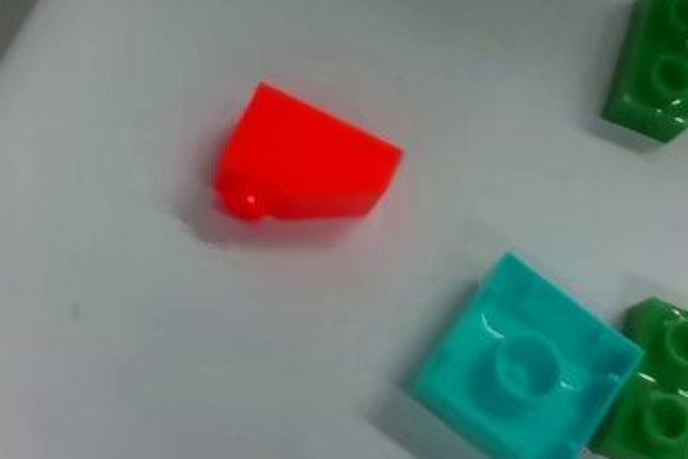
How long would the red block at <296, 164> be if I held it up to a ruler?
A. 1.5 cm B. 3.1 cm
B

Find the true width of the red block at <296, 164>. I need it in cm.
2.2 cm

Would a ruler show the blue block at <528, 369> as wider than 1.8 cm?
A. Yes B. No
A

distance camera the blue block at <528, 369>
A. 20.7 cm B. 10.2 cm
A

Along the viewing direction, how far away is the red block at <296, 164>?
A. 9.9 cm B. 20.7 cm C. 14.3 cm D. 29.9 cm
B

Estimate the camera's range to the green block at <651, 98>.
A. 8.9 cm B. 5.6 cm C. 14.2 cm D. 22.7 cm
D

